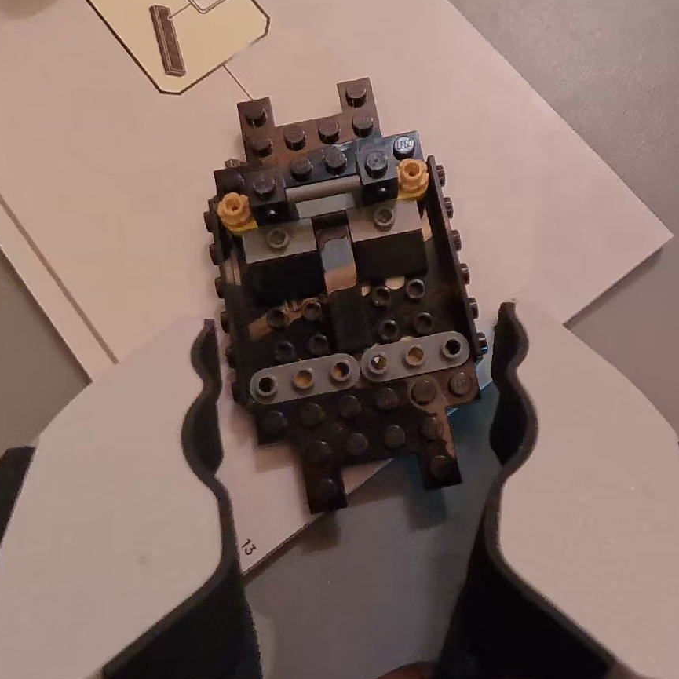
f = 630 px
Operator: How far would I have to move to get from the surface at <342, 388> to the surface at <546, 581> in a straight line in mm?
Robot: 72 mm
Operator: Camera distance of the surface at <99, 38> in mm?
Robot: 172 mm
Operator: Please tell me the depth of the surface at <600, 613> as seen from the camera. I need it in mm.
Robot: 65 mm
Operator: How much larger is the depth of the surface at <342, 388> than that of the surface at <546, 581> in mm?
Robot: 67 mm
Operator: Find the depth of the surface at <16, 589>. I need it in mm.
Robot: 71 mm
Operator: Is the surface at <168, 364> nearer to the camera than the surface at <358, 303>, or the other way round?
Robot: the surface at <168, 364>
